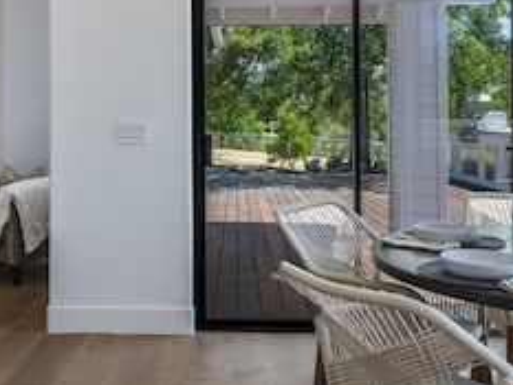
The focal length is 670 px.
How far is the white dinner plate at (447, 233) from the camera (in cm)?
221.9
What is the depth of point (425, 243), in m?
2.154
